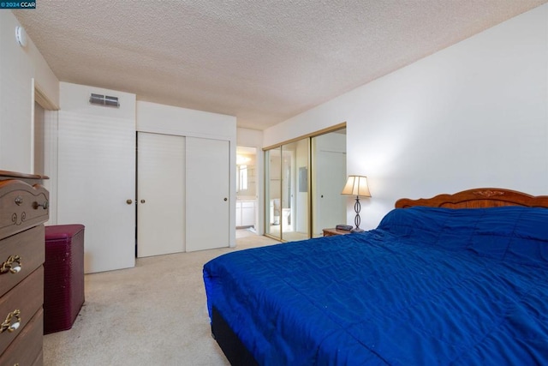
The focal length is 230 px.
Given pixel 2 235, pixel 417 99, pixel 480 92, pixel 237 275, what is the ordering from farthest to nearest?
pixel 417 99, pixel 480 92, pixel 237 275, pixel 2 235

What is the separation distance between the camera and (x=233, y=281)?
1.30m

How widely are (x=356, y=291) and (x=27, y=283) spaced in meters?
1.39

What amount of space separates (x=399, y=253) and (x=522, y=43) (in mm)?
1872

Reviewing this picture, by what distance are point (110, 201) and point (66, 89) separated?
4.94 feet

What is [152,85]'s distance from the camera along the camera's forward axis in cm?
298

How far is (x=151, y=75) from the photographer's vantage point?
2730 millimetres

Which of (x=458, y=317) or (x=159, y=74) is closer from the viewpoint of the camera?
(x=458, y=317)

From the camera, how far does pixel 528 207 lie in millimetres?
1655

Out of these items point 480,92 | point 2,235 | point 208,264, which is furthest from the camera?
point 480,92

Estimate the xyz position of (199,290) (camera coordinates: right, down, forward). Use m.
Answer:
(-0.82, 1.16, 2.49)

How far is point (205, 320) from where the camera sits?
6.37ft

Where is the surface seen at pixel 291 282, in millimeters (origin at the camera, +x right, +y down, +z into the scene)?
(85, 482, 1109)

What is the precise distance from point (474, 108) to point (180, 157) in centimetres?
385

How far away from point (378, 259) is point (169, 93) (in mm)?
3316

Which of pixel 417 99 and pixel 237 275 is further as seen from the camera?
pixel 417 99

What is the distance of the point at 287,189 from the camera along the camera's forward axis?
483 centimetres

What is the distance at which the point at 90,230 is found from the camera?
3.01 metres

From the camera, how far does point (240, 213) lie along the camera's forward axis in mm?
6027

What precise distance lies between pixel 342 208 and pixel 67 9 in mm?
4358

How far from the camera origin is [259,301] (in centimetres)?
106

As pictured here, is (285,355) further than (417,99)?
No

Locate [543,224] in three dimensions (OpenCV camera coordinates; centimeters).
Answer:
(168, 26, 143)
